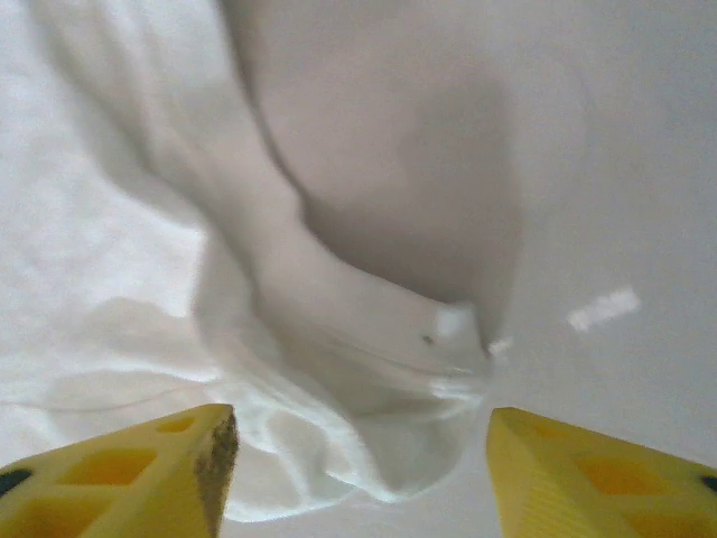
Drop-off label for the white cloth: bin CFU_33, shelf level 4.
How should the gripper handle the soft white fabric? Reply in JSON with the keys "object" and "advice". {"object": "white fabric", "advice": "Pinch a raised fold gently, then lift slowly so the cloth isn't pulled or snagged."}
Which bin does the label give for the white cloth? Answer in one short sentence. The label gives bin CFU_33 for the white cloth.
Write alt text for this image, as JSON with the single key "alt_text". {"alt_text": "Crumpled white fabric on a pale, smooth surface, with two yellow gripper fingers at the bottom of the view."}
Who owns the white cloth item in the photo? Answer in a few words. Can't tell from the photo.
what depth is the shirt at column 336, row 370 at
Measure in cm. 14.5
